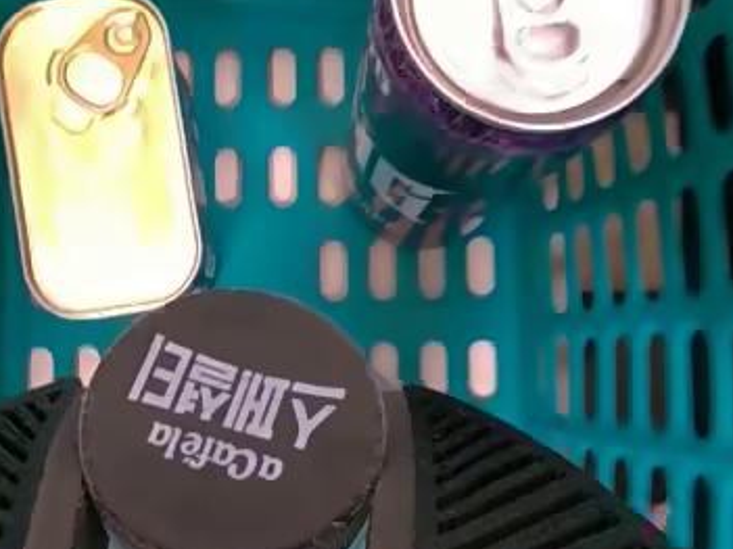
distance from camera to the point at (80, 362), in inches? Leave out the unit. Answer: 11.5
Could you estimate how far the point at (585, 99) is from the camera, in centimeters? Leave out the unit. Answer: 15.5
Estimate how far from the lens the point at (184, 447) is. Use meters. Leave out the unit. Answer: 0.101
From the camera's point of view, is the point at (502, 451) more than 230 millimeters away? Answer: no
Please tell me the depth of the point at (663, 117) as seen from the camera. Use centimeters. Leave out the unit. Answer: 20.9
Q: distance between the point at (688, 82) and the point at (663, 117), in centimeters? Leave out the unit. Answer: 1.3
